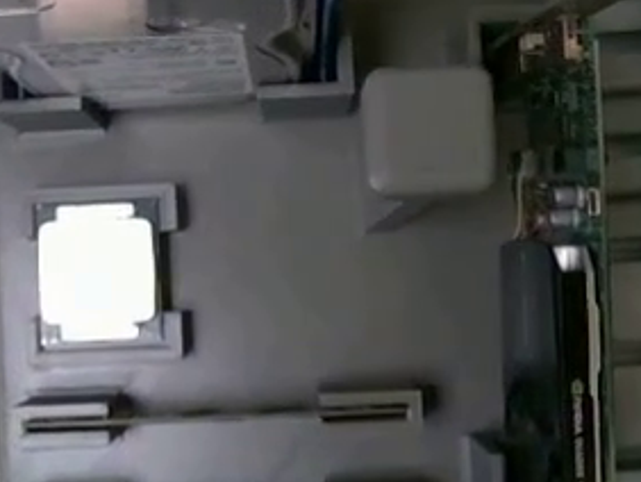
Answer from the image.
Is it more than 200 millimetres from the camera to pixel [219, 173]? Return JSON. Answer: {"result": true}
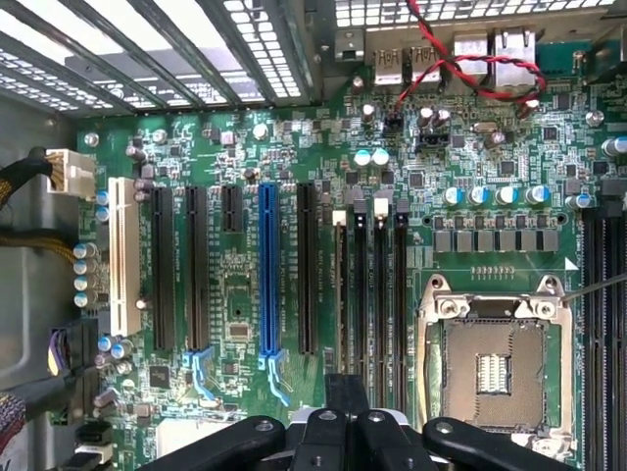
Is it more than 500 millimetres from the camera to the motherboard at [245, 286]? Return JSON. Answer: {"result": false}
